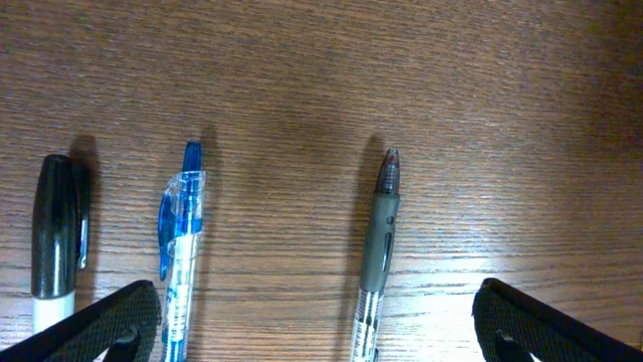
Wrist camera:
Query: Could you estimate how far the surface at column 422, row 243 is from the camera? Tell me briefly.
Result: 14.0 centimetres, roughly.
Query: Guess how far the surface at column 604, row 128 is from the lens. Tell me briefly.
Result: 14.0 centimetres from the camera.
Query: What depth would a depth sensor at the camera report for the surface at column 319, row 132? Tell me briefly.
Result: Close to 12.7 centimetres.
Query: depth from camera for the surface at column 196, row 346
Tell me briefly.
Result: Roughly 13.7 centimetres.
